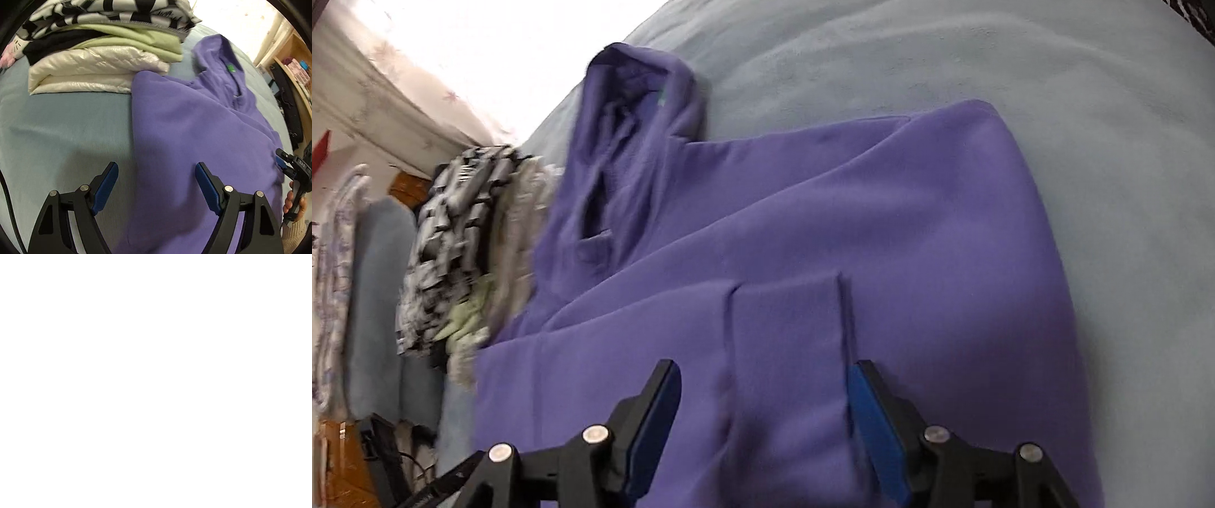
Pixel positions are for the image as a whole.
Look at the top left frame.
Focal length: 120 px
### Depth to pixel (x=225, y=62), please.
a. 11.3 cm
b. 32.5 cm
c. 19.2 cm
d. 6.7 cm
b

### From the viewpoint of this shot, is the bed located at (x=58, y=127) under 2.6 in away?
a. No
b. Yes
a

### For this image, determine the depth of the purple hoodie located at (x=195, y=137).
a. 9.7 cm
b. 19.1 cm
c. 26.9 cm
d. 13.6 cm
d

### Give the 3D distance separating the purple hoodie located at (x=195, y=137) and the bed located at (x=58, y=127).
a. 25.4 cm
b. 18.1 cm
b

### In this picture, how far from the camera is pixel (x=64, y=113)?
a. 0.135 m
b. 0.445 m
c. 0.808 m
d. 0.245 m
a

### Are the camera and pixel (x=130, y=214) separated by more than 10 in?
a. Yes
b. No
b

